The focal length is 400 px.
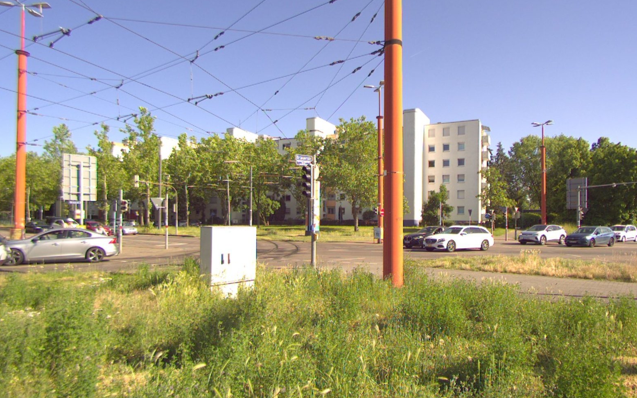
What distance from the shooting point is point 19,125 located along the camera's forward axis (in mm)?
21380

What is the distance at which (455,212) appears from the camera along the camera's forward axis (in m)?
72.2

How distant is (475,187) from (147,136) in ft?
175

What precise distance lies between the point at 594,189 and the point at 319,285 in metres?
65.3

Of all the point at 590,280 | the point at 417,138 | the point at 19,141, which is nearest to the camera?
the point at 590,280

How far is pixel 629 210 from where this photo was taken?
2380 inches

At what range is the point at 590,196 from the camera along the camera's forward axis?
2378 inches

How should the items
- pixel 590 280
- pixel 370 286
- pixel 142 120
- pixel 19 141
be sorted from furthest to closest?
1. pixel 142 120
2. pixel 19 141
3. pixel 590 280
4. pixel 370 286

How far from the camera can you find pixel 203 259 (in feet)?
25.2

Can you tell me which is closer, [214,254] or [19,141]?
[214,254]

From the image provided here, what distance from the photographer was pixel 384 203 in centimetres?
887

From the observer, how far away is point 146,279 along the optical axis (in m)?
8.93

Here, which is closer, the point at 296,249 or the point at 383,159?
the point at 383,159

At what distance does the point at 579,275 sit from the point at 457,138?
65256 millimetres

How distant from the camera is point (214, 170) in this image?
6524cm

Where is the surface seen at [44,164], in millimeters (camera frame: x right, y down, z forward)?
(-36106, -4292, 54160)

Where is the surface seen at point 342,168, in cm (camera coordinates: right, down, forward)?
(314, -389, 5384)

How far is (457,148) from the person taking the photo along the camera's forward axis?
7257 centimetres

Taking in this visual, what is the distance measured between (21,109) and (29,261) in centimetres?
1196

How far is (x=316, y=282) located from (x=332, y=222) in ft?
212

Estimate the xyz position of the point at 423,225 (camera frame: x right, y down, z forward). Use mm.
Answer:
(16535, 4060, 63157)

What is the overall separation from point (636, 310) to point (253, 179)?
6028 cm

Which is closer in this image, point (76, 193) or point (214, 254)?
point (214, 254)
